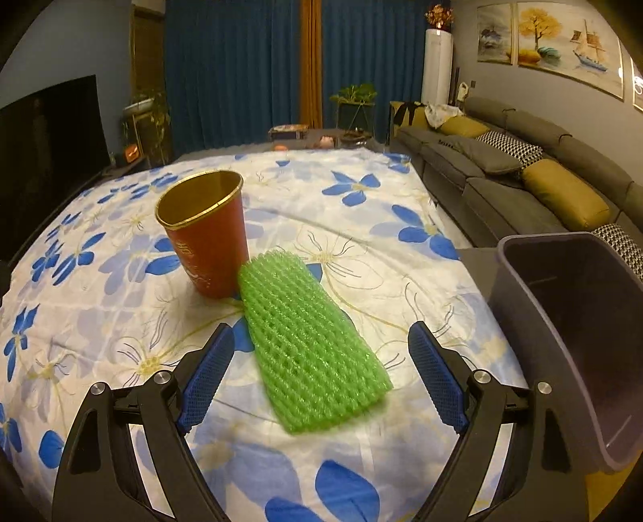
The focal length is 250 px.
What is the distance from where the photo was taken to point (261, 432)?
11.1 cm

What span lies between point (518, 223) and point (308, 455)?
3.946ft

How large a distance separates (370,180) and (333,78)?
2.904 m

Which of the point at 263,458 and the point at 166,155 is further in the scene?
the point at 166,155

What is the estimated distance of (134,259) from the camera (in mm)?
218

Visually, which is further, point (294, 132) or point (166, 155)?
point (166, 155)

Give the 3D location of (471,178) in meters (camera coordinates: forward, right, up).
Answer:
(1.171, 0.870, 0.483)

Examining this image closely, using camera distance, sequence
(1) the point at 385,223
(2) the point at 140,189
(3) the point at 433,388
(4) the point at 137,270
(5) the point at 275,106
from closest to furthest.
(3) the point at 433,388, (4) the point at 137,270, (1) the point at 385,223, (2) the point at 140,189, (5) the point at 275,106

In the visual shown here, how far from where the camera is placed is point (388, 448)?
0.340 feet

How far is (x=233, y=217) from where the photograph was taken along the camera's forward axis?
0.147 meters

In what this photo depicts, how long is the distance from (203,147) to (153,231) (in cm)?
324.6

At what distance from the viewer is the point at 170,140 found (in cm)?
225.1

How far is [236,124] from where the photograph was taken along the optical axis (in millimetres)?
2671

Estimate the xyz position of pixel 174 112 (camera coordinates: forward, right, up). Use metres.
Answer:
(2.398, -1.894, 1.971)

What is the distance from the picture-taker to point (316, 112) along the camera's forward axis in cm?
266.0

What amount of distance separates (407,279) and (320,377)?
11.9 centimetres

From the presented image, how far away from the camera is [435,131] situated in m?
1.981
